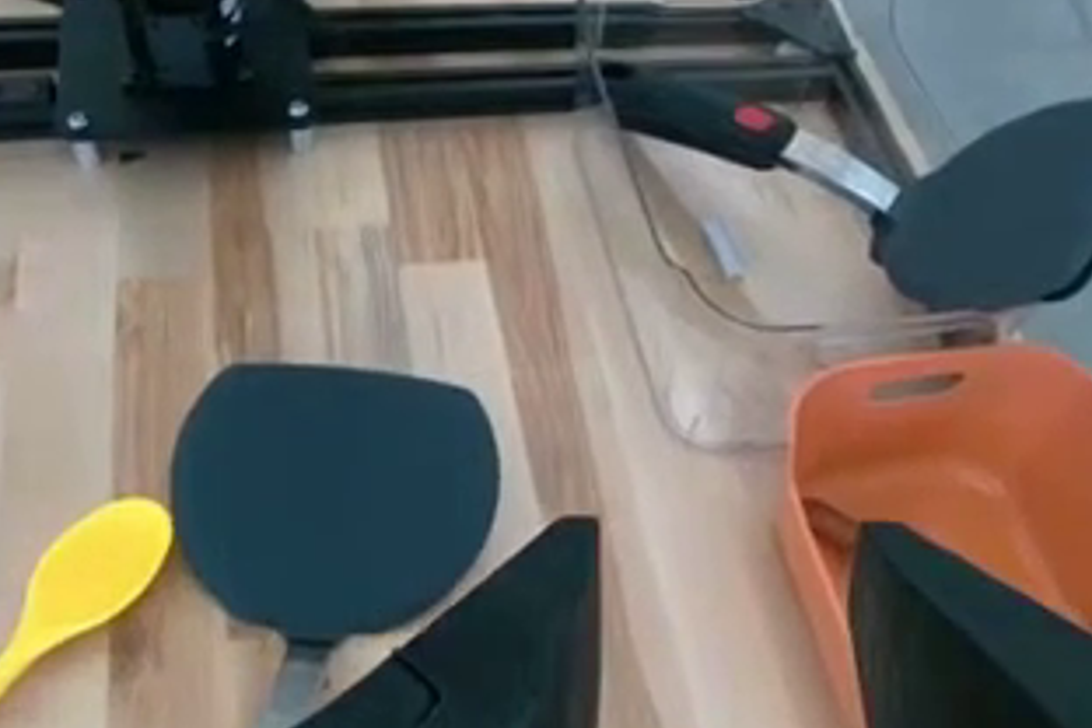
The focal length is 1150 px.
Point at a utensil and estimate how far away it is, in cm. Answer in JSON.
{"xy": [330, 456], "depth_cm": 46.3}
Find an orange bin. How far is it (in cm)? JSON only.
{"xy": [967, 442], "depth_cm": 52.6}
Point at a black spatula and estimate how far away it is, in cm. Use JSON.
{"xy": [992, 232], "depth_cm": 48.7}
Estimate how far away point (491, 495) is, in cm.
46.9
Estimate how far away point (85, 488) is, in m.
0.47
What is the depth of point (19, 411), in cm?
48.8
